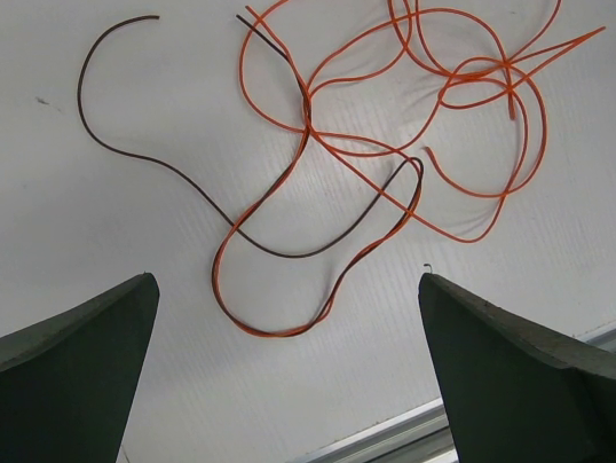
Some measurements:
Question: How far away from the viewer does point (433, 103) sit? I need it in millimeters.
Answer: 286

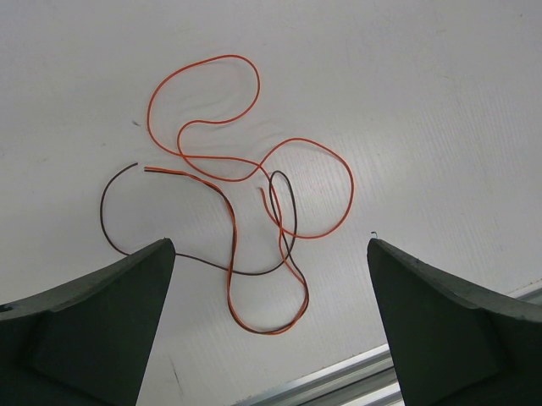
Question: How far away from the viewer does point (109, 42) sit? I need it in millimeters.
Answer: 288

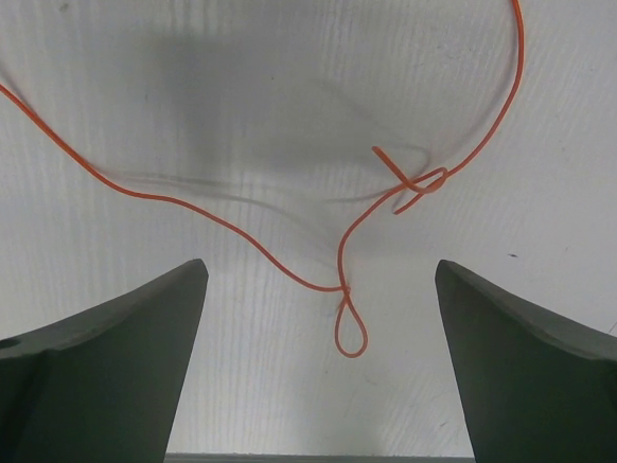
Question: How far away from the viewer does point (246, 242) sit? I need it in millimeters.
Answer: 192

